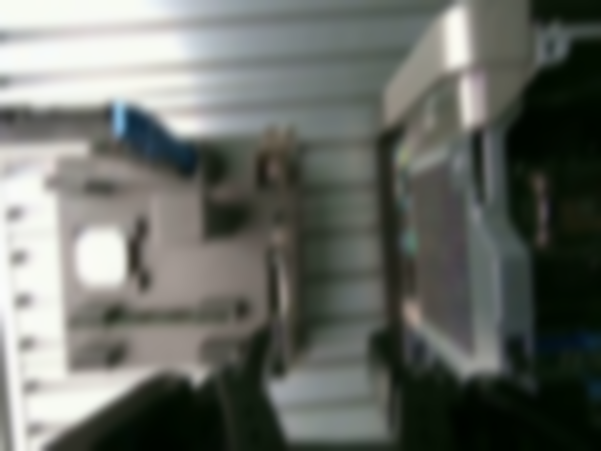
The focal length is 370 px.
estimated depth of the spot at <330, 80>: 34 cm
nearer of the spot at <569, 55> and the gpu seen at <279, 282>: the spot at <569, 55>
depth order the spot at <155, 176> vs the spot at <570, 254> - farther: the spot at <570, 254>
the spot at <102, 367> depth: 31 cm
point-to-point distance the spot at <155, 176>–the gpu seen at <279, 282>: 12 cm
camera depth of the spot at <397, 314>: 32 cm
